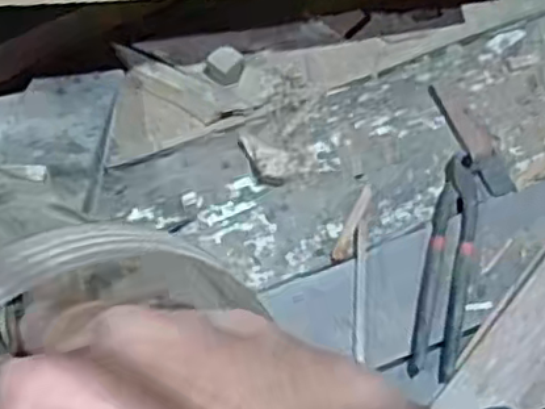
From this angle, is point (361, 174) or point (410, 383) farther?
point (361, 174)

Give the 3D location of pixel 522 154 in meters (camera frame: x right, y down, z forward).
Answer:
(0.250, -0.050, 0.844)

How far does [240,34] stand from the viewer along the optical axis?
0.902 meters

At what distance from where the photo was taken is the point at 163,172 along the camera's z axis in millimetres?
821

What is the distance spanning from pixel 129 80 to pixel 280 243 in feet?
0.780

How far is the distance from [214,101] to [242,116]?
1.26 inches

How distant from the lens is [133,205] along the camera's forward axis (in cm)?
80.3

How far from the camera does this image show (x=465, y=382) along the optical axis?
0.725 metres

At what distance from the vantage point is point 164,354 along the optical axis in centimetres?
14.4

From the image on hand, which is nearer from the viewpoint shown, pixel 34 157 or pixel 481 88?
pixel 34 157

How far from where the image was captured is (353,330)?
0.743 m

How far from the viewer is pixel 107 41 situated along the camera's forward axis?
2.888 feet

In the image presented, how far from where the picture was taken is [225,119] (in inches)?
33.39

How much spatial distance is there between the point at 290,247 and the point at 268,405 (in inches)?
25.73

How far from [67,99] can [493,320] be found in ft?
1.538

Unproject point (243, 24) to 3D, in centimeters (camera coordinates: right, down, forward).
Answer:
(-3.1, -19.5, 89.8)

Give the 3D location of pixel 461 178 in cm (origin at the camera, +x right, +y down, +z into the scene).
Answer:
(18.4, -2.6, 81.6)

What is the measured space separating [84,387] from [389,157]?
729 mm

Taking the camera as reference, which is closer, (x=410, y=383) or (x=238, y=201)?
(x=410, y=383)

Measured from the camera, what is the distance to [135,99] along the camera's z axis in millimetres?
853

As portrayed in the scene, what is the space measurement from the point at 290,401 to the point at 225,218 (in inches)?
26.31
